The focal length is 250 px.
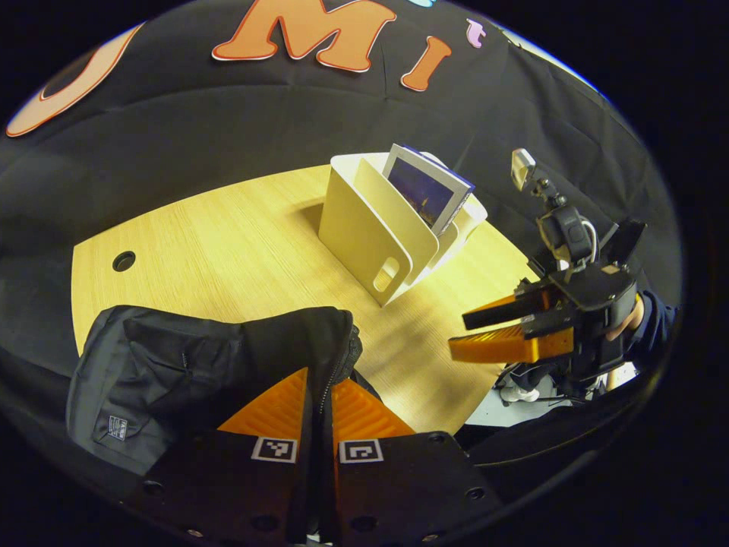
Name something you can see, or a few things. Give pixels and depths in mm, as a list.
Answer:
- black schoolbag [174,371]: 210 mm

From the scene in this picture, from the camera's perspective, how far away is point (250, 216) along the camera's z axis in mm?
495

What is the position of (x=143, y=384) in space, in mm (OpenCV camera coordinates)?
(-261, 159, 173)

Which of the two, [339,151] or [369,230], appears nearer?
[369,230]

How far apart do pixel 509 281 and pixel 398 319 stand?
446 mm

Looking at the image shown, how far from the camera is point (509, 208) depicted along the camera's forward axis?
1.113 meters

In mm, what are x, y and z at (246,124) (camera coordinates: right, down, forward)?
(-238, -382, 396)

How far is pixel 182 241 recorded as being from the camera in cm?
39.6

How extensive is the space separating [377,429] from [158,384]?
28.8 cm

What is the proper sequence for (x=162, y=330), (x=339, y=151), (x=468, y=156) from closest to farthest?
(x=162, y=330) → (x=339, y=151) → (x=468, y=156)

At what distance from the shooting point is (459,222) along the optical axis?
535mm

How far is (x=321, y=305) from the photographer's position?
408 mm

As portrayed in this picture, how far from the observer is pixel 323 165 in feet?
2.370

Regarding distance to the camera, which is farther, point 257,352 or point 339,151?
point 339,151

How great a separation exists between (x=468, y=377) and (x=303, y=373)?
403mm

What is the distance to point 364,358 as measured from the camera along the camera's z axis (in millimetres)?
370

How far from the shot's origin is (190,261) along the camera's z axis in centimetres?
37.5

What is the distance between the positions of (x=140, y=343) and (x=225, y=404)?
0.476 feet
